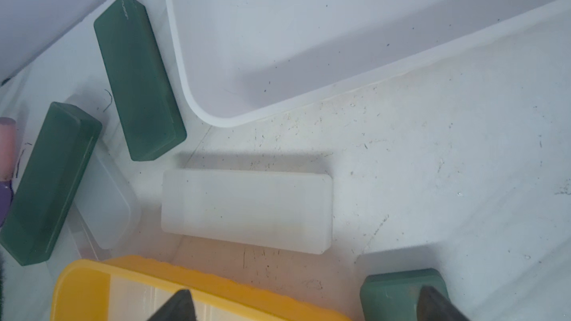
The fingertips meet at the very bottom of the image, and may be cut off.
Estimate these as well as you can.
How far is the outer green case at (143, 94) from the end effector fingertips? 13 inches
